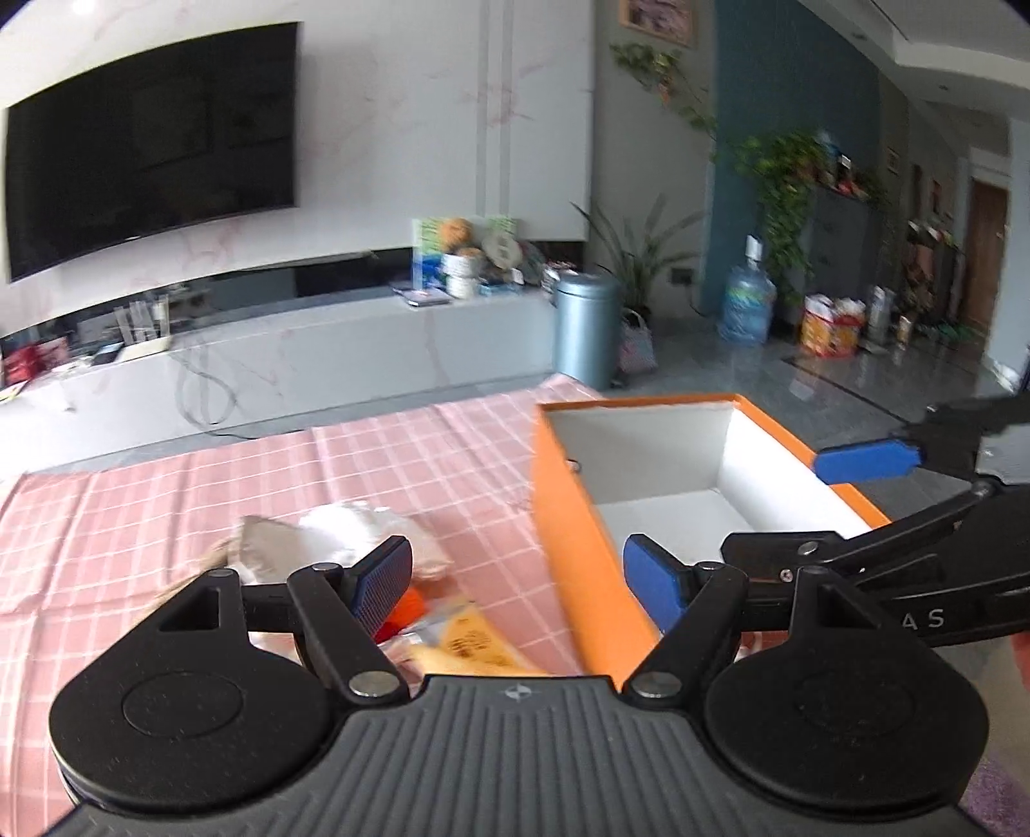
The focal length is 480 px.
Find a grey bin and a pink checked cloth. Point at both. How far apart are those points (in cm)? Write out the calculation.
Grey bin: at (588, 300), depth ~ 155.8 cm
Pink checked cloth: at (452, 463), depth ~ 52.2 cm
Gap in the image plane ~ 55.7 cm
Depth gap = 155.8 - 52.2 = 103.6 cm
Straight-line distance = sqrt(gap in the image plane**2 + depth gap**2) = sqrt(55.7**2 + 103.6**2) = 117.6 cm
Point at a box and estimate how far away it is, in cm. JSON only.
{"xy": [684, 472], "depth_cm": 46.6}
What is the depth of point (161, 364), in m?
1.20
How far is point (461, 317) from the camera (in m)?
1.62
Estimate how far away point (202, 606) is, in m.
0.07
